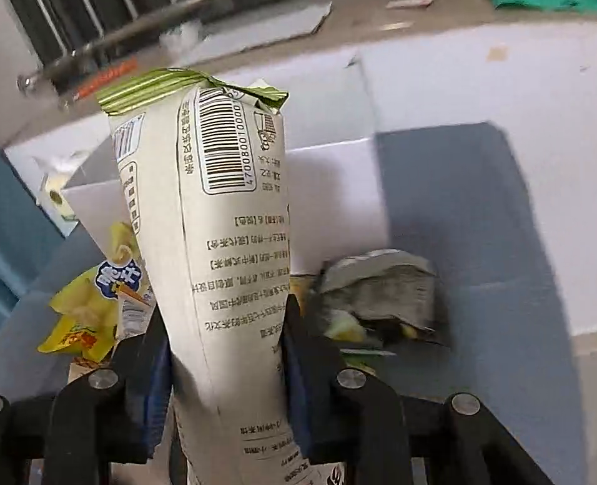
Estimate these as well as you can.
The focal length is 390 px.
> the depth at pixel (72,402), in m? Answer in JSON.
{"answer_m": 0.061}
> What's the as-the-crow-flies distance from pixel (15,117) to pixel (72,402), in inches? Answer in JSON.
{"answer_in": 36.4}
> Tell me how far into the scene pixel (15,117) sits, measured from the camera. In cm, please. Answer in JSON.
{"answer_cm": 68.0}
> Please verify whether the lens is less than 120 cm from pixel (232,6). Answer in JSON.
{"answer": true}
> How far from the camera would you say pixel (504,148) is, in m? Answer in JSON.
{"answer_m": 0.388}
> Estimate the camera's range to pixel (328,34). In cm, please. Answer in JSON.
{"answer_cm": 45.6}
